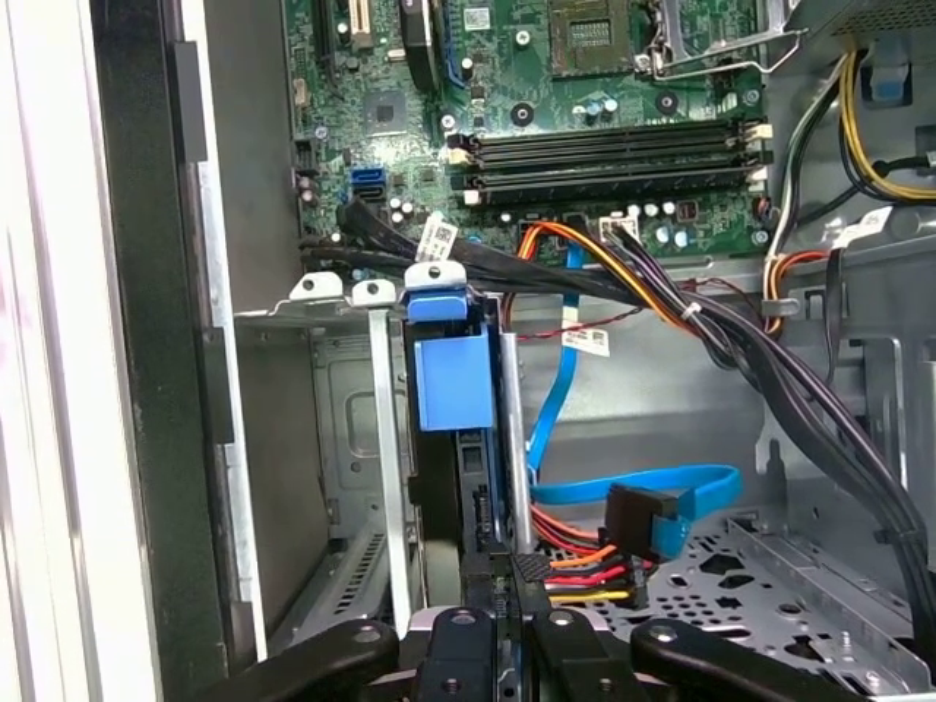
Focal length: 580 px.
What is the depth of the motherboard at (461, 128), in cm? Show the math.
True size ≈ 23.5 cm
Edge pixels: (294, 128), (761, 128)
Size in the image = 761 − 294 = 467 px
Distance from the camera = focal length × true size ÷ size in the image = 580 × 23.5 ÷ 467 = 29.2 cm
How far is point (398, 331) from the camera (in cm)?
17.3
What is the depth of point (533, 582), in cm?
14.1
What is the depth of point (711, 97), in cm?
29.9
